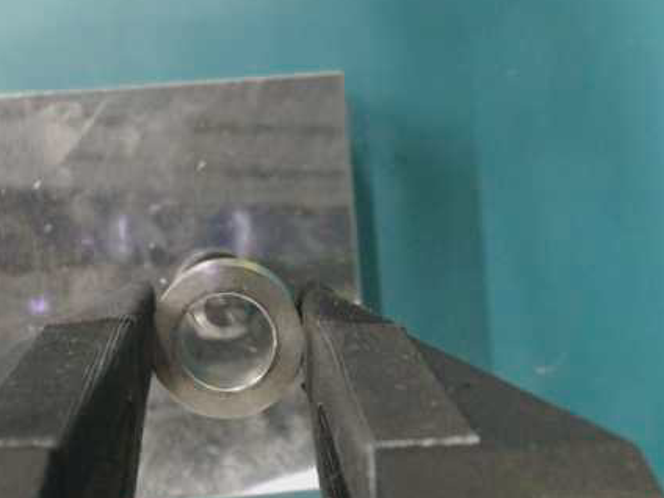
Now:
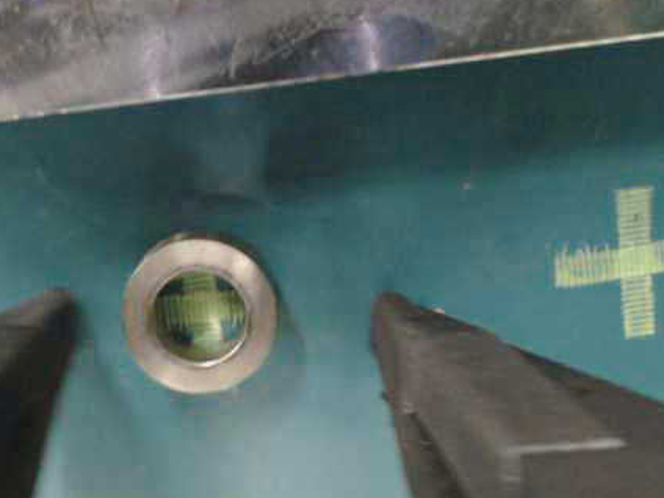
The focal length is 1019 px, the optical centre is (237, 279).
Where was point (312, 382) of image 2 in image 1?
out of view
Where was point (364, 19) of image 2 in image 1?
hidden
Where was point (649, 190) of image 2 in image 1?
out of view
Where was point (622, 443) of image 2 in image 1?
on the gripper
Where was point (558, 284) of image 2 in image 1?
out of view
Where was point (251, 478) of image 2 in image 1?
out of view
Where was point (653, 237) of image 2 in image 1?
out of view
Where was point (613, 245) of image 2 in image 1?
out of view
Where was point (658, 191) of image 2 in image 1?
out of view
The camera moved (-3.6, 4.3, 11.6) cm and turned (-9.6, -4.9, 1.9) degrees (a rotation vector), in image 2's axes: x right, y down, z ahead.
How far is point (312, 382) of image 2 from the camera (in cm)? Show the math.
Match in image 1: out of view, so can't triangulate
Estimated depth: about 17.1 cm
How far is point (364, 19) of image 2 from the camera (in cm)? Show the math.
Match in image 1: hidden, so can't triangulate
Estimated depth: about 13.4 cm
